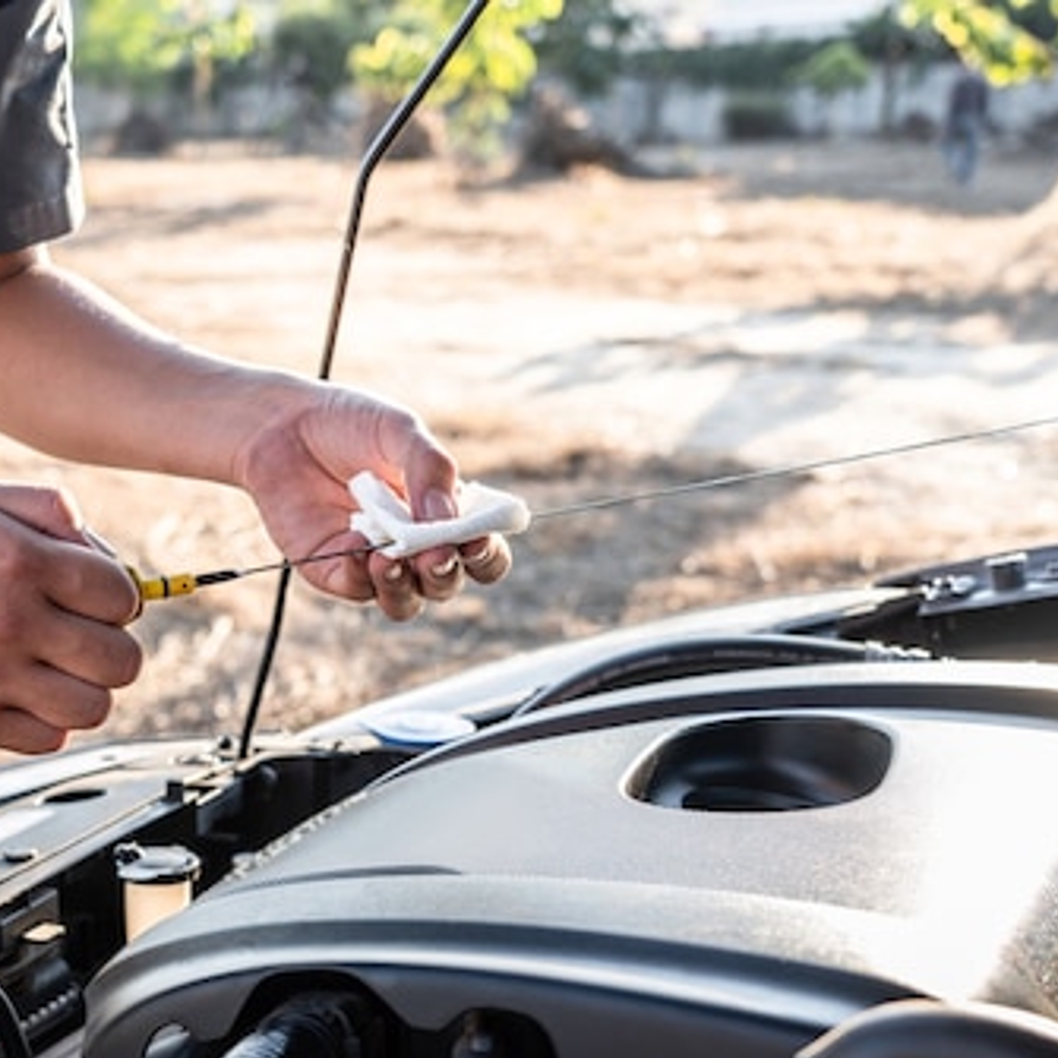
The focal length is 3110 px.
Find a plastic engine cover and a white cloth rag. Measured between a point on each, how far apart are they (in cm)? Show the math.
Plastic engine cover: pixel (702, 873), depth ≈ 107.6 cm
White cloth rag: pixel (437, 532), depth ≈ 131.2 cm
Offset across the image ≈ 14.9 cm
Depth offset = 131.2 − 107.6 = 23.6 cm
Straight-line distance = √(offset across the image² + depth offset²) = √(14.9² + 23.6²) = 27.9 cm
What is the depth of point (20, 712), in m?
1.189
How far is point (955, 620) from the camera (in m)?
1.648
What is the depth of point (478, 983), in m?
1.053
